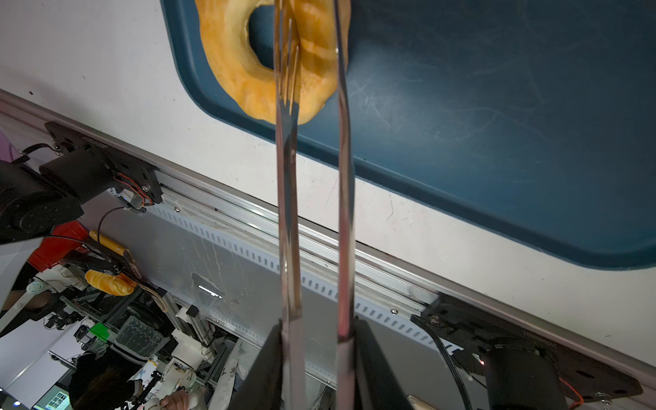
What lateral and vertical jog brings the TCP onto the line toward the blue tray at (x=496, y=124)? Use cm. Just the number. Positive means right and up.
Answer: 11.2, 6.6
Checking: how far is the blue tray at (x=496, y=124) from my camera right now? Use cm. Just the number.
Answer: 14.5
